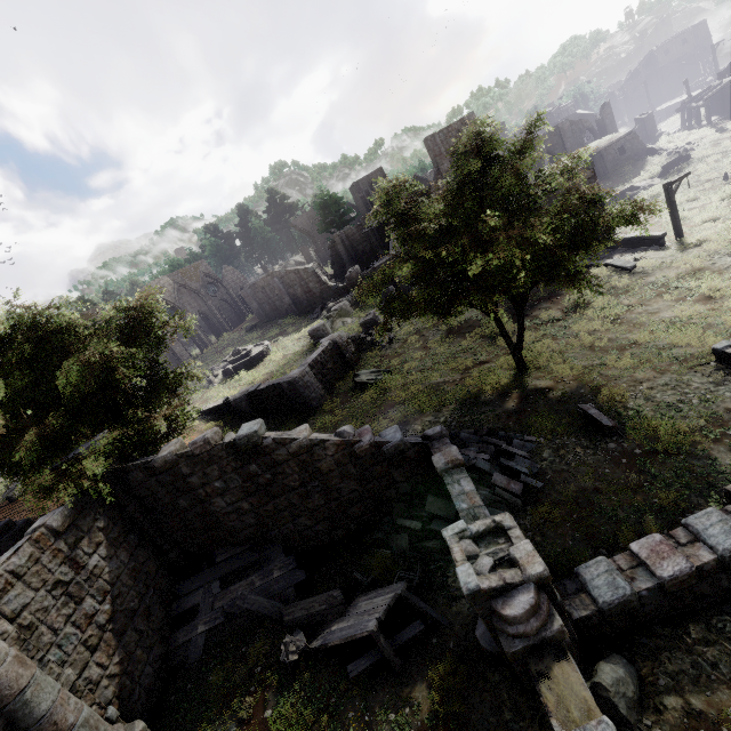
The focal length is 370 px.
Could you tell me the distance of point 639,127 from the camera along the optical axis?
43.7 metres

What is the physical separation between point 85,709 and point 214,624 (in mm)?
3326

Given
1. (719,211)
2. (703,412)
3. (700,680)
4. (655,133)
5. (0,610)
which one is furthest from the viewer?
(655,133)

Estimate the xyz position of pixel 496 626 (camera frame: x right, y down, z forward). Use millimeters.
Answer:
(2122, 4234, 5930)

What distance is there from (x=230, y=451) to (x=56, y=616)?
486 centimetres

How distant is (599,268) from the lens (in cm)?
1995

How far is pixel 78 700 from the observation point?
283 inches

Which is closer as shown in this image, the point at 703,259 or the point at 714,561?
the point at 714,561

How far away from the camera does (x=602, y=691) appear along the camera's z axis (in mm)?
5840

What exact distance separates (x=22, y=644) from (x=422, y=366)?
17.8 m

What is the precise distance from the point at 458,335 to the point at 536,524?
1394cm

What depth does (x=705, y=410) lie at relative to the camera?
10680 millimetres

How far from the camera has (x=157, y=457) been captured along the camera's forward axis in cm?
1051

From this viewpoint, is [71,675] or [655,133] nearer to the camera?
[71,675]

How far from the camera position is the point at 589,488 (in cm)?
1007

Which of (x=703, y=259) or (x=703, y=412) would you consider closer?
(x=703, y=412)

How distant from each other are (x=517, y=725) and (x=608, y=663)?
1889 millimetres

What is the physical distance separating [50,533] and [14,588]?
1278 millimetres

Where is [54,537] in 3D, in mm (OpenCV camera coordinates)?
(-7391, 4082, 8680)

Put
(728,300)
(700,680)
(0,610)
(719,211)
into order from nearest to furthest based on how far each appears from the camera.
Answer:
(700,680) < (0,610) < (728,300) < (719,211)

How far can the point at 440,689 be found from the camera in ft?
23.3

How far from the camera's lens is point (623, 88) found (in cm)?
7200

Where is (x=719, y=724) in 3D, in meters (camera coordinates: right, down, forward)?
(5.26, 5.34, 5.43)
